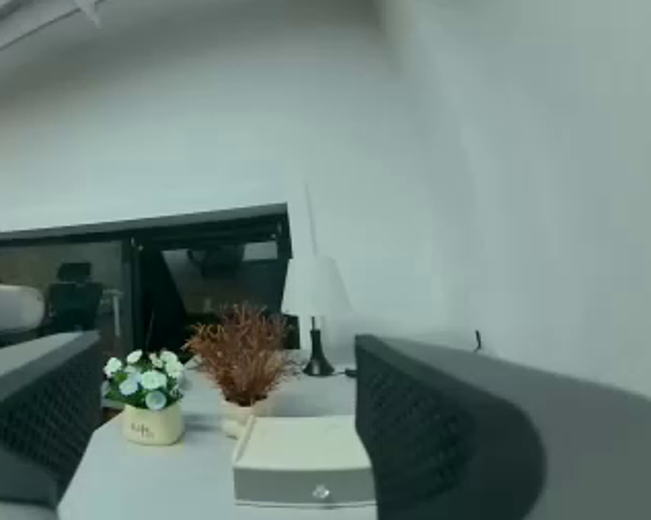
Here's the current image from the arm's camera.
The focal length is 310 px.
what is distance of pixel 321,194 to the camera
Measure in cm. 129 cm
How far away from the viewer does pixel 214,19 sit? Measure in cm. 123 cm
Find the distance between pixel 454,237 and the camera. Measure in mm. 1150 mm
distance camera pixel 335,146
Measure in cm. 128 cm
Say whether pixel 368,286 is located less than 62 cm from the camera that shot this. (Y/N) N
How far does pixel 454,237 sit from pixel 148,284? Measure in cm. 152 cm
